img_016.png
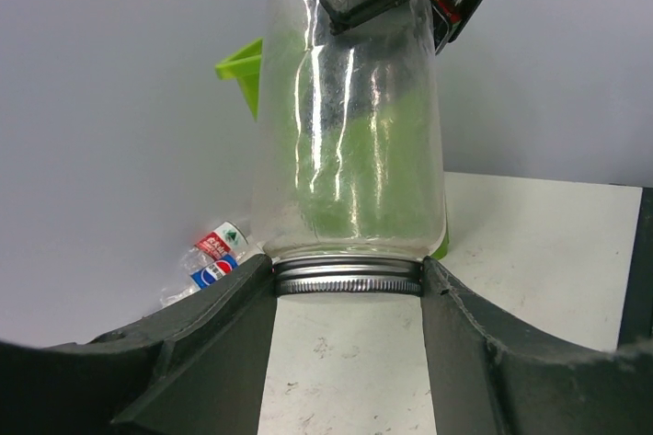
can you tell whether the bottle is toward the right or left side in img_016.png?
Left.
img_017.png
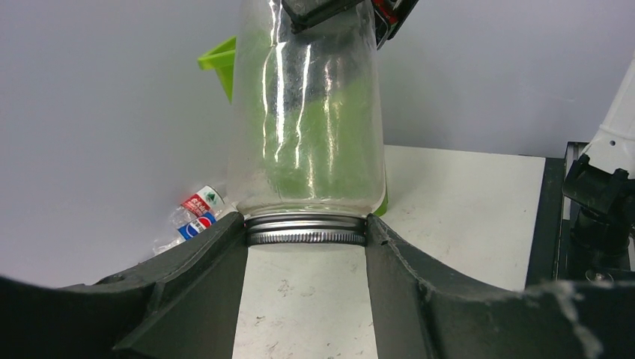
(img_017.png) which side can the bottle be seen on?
Left.
